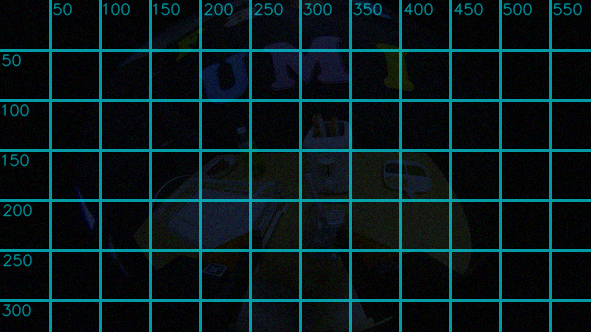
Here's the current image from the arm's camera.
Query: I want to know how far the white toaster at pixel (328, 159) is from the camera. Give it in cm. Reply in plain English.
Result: Depth: 33.6 cm.
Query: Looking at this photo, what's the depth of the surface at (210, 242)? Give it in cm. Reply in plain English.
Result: I'd estimate 29.8 cm.
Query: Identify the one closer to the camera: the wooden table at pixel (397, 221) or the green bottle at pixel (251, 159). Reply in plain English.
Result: That would be the wooden table.
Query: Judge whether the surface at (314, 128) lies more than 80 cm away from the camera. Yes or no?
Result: No
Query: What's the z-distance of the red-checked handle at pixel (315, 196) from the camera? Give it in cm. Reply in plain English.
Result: 25.4 cm, roughly.
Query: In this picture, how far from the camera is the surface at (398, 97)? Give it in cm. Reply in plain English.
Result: Its depth is about 47.8 cm.
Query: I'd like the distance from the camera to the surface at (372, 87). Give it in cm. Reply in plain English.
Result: Approximately 48.2 cm.
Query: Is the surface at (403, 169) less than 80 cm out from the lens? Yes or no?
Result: Yes
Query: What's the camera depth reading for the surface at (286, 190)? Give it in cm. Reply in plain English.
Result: The camera is 46.0 cm from the surface at (286, 190).
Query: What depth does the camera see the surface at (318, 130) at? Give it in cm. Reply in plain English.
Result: About 38.3 cm from the camera.
